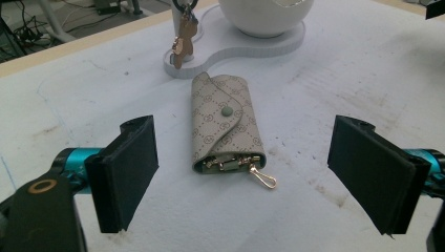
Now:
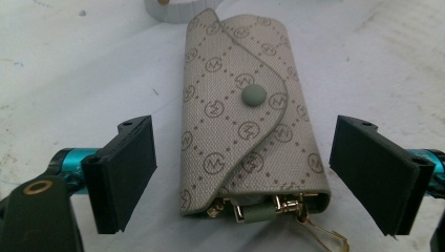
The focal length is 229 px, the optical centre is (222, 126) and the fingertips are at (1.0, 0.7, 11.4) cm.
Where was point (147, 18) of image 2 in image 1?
[166, 76]
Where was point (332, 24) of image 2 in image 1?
[275, 79]
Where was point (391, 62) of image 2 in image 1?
[307, 99]
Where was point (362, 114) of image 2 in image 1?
[289, 125]
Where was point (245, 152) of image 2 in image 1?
[222, 134]
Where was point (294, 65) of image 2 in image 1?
[249, 100]
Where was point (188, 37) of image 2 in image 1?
[193, 86]
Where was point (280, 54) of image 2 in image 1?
[242, 94]
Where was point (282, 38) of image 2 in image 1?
[243, 86]
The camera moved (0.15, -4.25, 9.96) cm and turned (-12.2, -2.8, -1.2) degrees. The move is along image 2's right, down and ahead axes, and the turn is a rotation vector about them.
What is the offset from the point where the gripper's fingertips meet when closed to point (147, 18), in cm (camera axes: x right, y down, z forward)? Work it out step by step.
Same point in image 1: (166, 76)
Lens distortion: small
Without the rotation = (166, 76) rotated by (12.2, 2.8, 1.2) degrees = (176, 21)
Shift in x = 176 - 147 = 29 px
Pixels from centre = 176 - 222 = -46 px
Depth = (focal length * move right - pixels from centre * move ahead) / shift = (229 * 0.15 - (-46) * 9.96) / 29 = (34.35 - (-458.16)) / 29 = 492.51 / 29 = 17.0 cm
Right of the camera = (x - centre x) * depth / focal length = (147 - 222) * 17.0 / 229 = -5.6 cm
Down from the camera = (y - centre y) * depth / focal length = (18 - 126) * 17.0 / 229 = -8.0 cm
From the fingertips = (right, down, depth) - fingertips = (-5.6, -8.0, 17.0) - (1.0, 0.7, 11.4) = (-6.6, -8.7, 5.6) cm
Between the fingers? no
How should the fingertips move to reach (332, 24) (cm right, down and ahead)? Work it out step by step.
Same point in image 1: (275, 79)
Lens distortion: small
Without the rotation = (275, 79) rotated by (12.2, 2.8, 1.2) degrees = (293, 25)
Shift in x = 293 - 332 = -39 px
Pixels from centre = 293 - 222 = 71 px
Depth = (focal length * move right - pixels from centre * move ahead) / shift = (229 * 0.15 - 71 * 9.96) / (-39) = (34.35 - 707.16) / (-39) = -672.81 / (-39) = 17.3 cm
Right of the camera = (x - centre x) * depth / focal length = (332 - 222) * 17.3 / 229 = 8.3 cm
Down from the camera = (y - centre y) * depth / focal length = (24 - 126) * 17.3 / 229 = -7.7 cm
From the fingertips = (right, down, depth) - fingertips = (8.3, -7.7, 17.3) - (1.0, 0.7, 11.4) = (7.3, -8.4, 5.9) cm
Between the fingers? no
